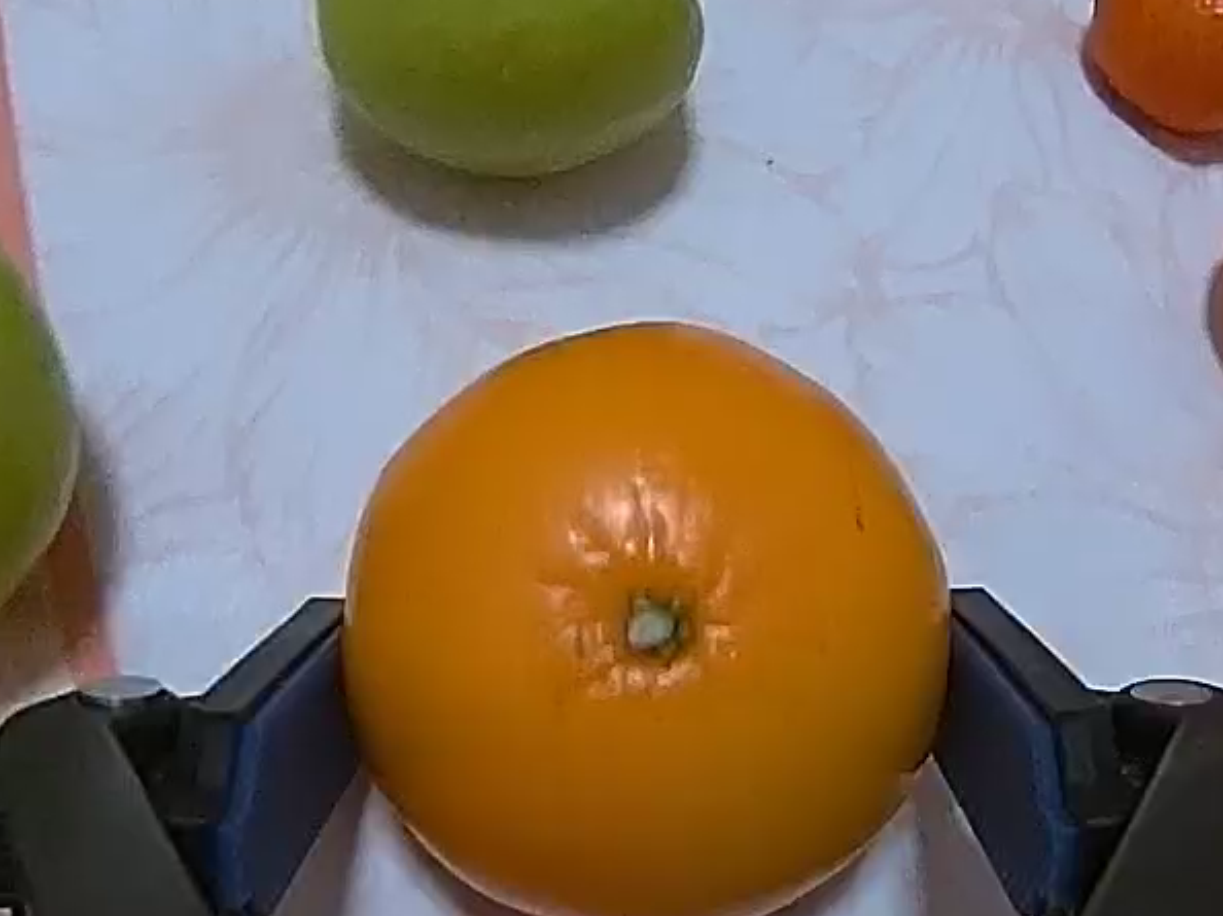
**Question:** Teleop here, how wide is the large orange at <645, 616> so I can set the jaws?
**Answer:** 53 mm

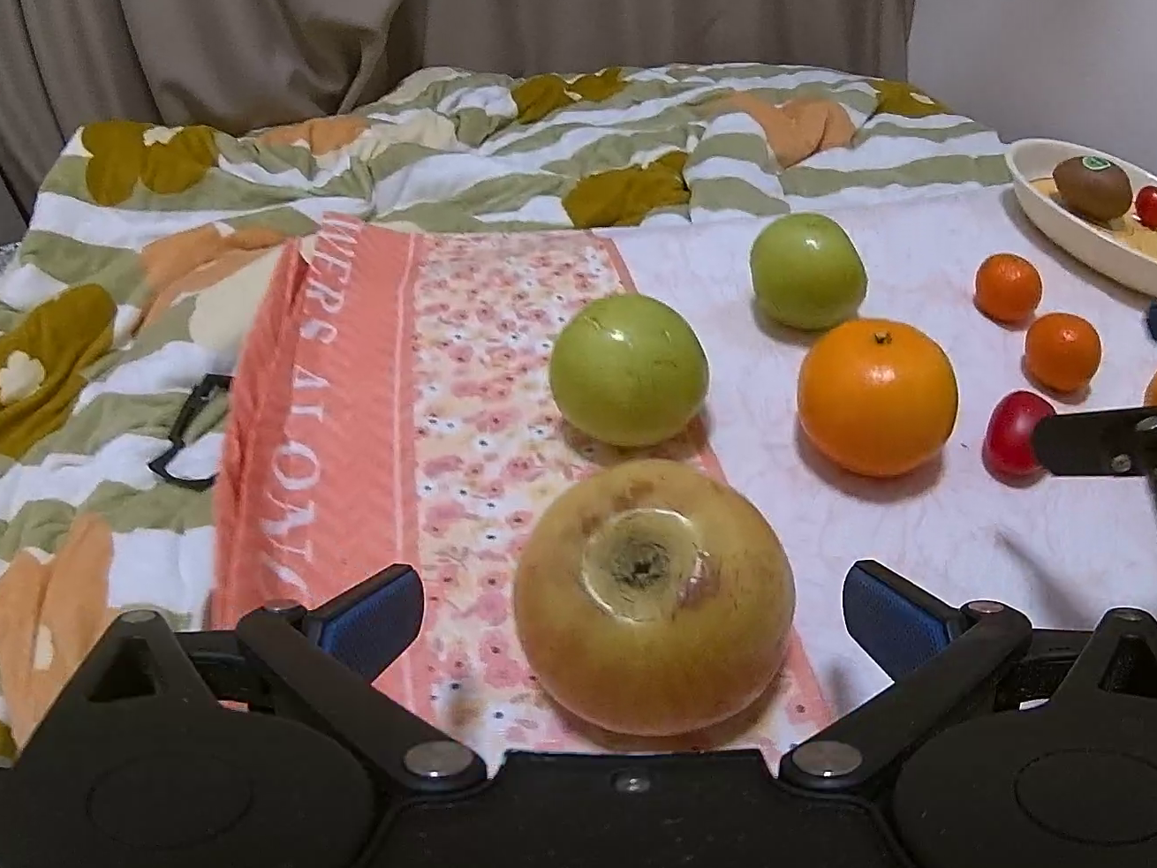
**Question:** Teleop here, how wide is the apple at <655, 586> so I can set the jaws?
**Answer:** 65 mm

